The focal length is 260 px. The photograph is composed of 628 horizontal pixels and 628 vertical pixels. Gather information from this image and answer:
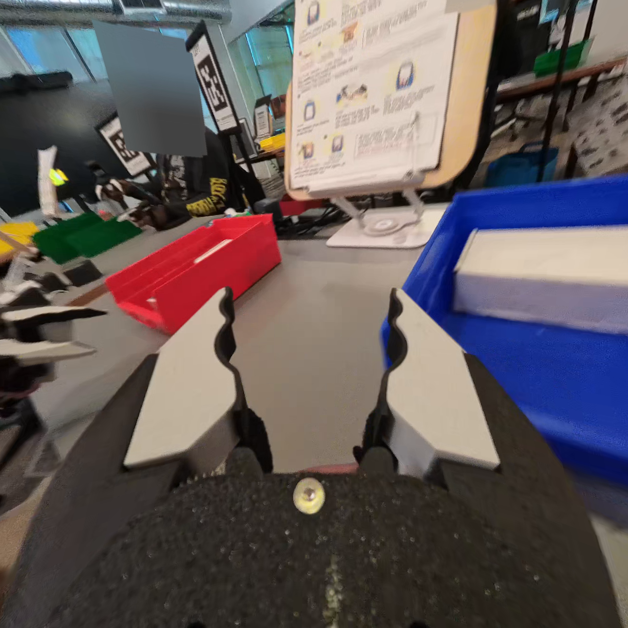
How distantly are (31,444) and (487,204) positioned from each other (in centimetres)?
203.4

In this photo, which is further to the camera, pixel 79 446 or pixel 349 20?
pixel 349 20

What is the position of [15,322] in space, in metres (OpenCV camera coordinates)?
(-0.370, 0.011, 0.327)

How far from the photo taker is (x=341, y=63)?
1.449ft

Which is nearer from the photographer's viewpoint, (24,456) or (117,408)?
(117,408)

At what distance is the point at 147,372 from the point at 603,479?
0.881 feet

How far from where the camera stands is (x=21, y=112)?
2.611 meters

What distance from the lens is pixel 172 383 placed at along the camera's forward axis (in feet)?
0.254

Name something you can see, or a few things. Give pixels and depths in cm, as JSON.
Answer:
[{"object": "blue bin", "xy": [509, 374], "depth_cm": 24.3}, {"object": "document stand", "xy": [377, 231], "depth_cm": 56.2}]

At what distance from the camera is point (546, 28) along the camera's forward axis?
228.8 cm

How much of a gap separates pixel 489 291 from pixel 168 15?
21.014 ft

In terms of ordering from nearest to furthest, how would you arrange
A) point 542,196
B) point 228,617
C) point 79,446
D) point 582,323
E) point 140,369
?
point 228,617 → point 79,446 → point 140,369 → point 582,323 → point 542,196

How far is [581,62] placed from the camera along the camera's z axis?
5.049 feet

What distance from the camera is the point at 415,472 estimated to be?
6.7cm

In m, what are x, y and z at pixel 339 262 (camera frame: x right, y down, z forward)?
(0.050, -0.101, 0.517)

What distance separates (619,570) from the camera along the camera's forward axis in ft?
0.464

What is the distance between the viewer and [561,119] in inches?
119.69

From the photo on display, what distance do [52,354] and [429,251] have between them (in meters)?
0.430
